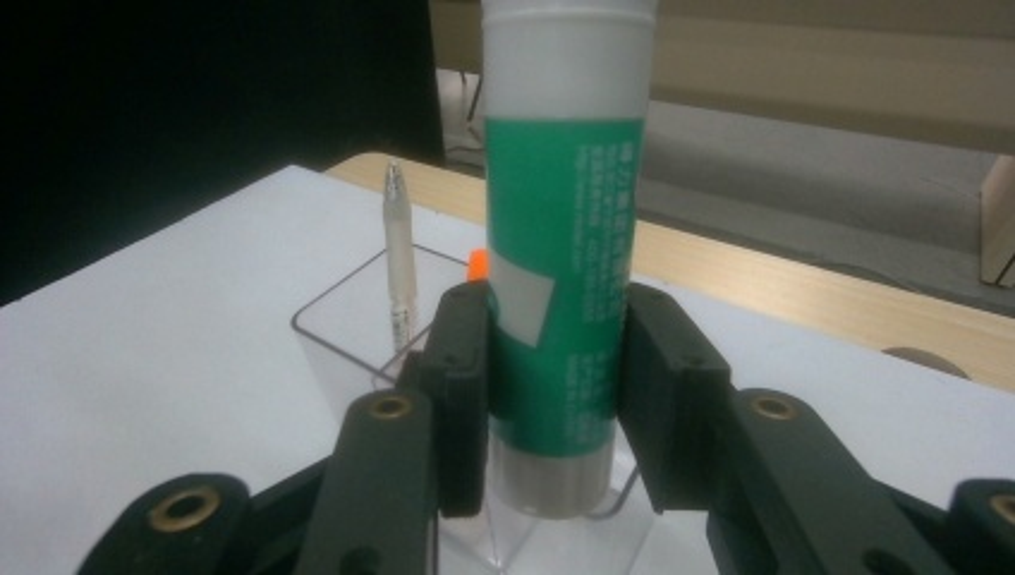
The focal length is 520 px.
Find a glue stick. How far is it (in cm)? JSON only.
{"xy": [566, 46], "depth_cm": 7.0}
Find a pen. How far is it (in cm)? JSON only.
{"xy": [396, 197], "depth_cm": 21.2}
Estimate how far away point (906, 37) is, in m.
1.20
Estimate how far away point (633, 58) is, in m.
0.07
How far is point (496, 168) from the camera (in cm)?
8.1
